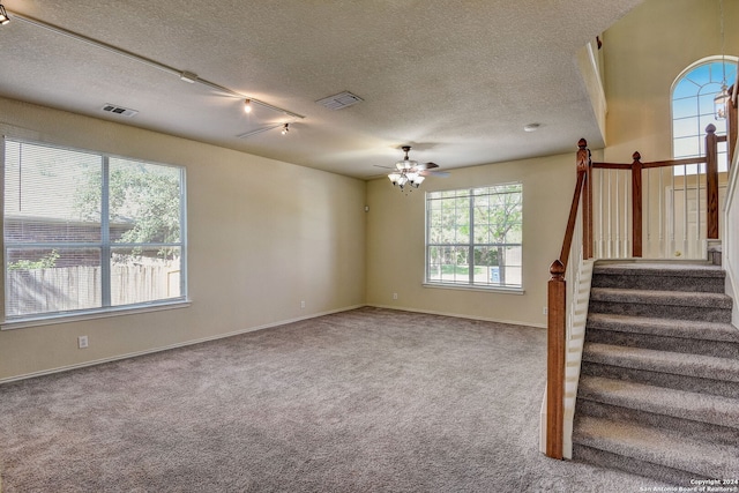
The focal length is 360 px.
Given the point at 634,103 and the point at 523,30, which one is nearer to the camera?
the point at 523,30

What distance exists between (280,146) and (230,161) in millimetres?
812

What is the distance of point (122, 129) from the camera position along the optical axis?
167 inches

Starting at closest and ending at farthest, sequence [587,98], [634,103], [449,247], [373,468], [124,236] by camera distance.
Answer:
[373,468] < [587,98] < [124,236] < [634,103] < [449,247]

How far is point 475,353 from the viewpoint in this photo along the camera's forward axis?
4332 mm

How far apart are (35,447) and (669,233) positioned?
5760 millimetres

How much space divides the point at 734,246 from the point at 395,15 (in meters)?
2.78

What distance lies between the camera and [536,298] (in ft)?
18.9

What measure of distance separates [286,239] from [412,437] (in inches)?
170

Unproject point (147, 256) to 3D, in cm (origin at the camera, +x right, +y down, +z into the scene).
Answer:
(-277, 13, 455)

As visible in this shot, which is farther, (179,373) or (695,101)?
(695,101)

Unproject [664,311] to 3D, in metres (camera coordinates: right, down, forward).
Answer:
(2.15, 0.47, 2.66)

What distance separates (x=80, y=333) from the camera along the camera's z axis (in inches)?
155

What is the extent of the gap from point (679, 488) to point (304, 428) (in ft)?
7.18

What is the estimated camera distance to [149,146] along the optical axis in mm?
4477

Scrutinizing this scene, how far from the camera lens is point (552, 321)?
2.17 m

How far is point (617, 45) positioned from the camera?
5.29m

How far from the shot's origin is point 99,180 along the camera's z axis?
4129 millimetres

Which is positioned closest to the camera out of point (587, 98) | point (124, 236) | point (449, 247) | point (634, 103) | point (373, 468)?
point (373, 468)

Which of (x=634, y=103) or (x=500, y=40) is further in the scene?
(x=634, y=103)

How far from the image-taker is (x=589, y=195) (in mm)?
3529

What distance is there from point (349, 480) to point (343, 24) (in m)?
2.71

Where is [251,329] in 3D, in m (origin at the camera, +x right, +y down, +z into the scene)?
(-1.81, 1.27, 5.59)
